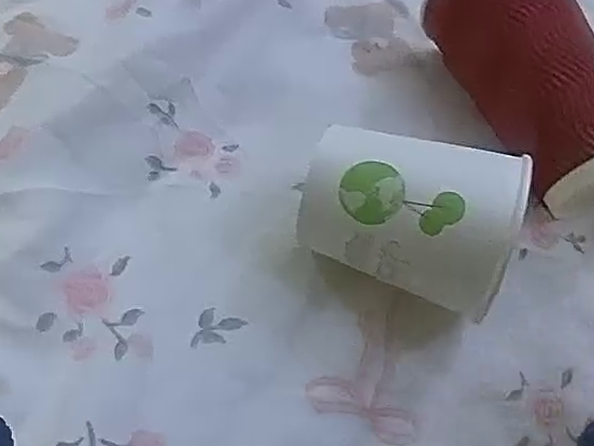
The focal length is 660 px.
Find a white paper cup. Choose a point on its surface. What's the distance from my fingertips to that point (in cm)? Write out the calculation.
Where the fingertips would meet: pixel (291, 401), depth ≈ 13.1 cm
White paper cup: pixel (423, 214), depth ≈ 23.8 cm
Ahead = object depth − fingertip depth = 23.8 − 13.1 = 10.7 cm
Right of the fingertips ≈ 4.8 cm
Down from the fingertips ≈ -4.0 cm
Distance = √(ahead² + right² + down²) = √(10.7² + 4.8² + (-4.0)²) = 12.4 cm
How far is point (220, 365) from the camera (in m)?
0.248
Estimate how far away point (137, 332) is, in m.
0.247
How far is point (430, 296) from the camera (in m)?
0.254
